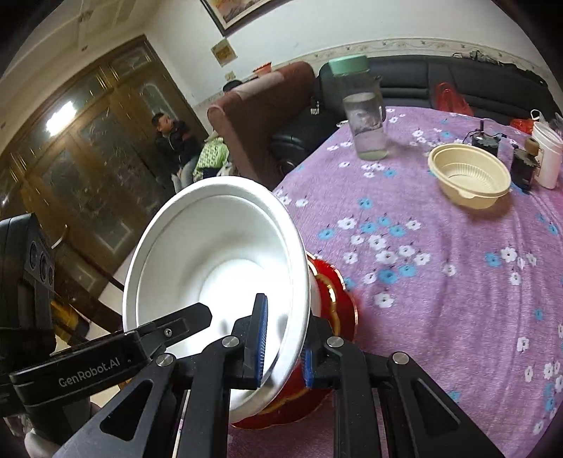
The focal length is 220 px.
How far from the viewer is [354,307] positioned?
175 mm

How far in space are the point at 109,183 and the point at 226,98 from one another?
85.37 inches

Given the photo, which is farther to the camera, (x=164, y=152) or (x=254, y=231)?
(x=164, y=152)

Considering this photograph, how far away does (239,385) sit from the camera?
0.063m

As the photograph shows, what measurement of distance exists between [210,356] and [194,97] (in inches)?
137.22

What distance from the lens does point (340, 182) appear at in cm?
36.0

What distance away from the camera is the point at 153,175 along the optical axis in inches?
100.32

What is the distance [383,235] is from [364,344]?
14.6 cm

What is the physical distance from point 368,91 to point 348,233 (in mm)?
254

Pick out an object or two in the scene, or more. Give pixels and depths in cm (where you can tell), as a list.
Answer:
- red plate (334, 292): 18.1 cm
- white cup (547, 155)
- white bowl (218, 254): 16.7 cm
- green lid (349, 65): 24.8 cm
- beige bowl (470, 179)

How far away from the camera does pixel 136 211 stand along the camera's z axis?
2479 millimetres

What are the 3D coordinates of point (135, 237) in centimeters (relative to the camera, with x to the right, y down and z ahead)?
(-198.8, -7.5, 253.4)

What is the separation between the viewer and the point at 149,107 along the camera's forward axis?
2.162 metres

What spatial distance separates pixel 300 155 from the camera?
4.075 ft

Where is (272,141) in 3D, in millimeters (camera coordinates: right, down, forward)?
(-35, -668, 1309)

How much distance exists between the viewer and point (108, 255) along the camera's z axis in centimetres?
227.4

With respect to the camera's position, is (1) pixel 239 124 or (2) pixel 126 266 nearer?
(1) pixel 239 124

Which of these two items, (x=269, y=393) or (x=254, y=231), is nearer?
(x=269, y=393)
